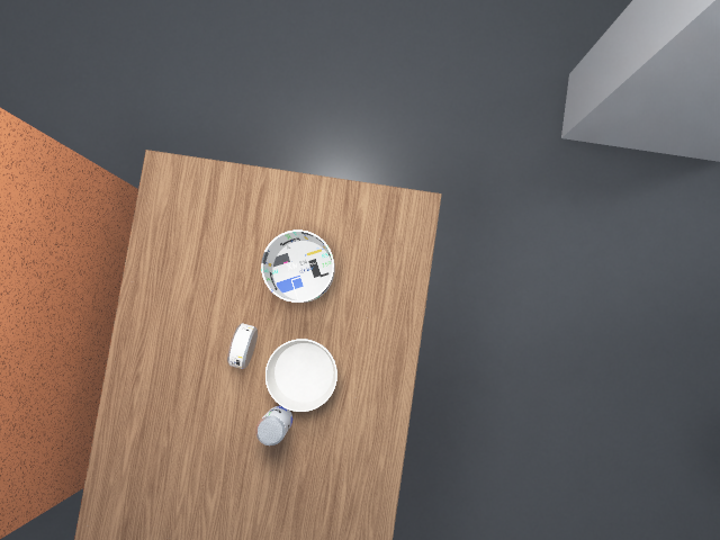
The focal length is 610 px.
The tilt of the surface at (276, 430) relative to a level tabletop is 2°.
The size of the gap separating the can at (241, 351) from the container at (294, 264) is 7.7 cm.
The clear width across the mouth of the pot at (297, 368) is 13.3 cm.
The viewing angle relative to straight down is 5°.
